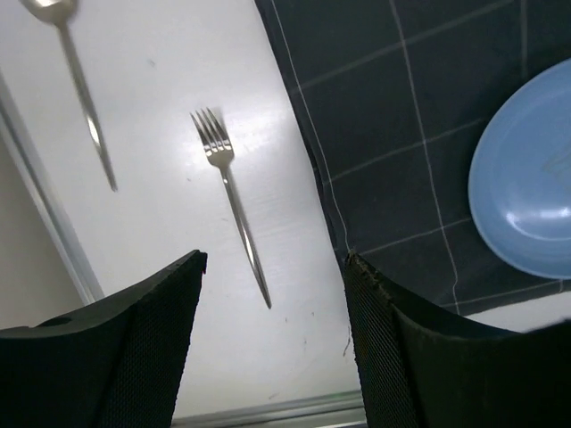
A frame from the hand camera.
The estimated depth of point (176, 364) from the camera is 4.6 inches.
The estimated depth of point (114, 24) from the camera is 12.8 inches.
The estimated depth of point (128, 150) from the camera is 14.1 inches.
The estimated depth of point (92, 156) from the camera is 14.4 inches.
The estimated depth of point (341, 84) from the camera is 12.4 inches.
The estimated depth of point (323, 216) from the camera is 14.2 inches.
